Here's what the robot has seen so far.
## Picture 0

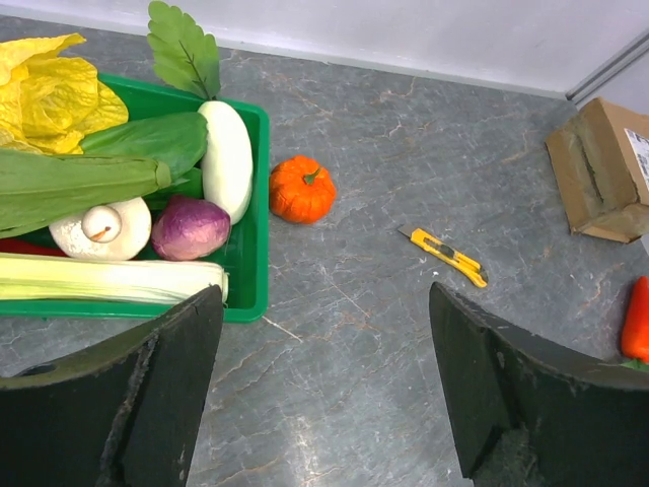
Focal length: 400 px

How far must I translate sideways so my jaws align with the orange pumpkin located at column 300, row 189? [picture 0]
left 0.030 m
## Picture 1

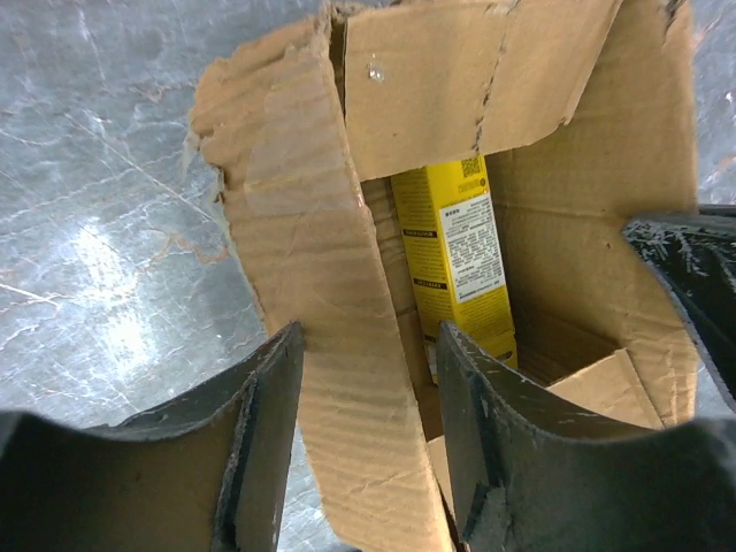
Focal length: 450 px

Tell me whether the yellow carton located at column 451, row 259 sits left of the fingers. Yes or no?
no
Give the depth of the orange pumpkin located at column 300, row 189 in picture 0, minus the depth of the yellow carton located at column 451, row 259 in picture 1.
0.203 m
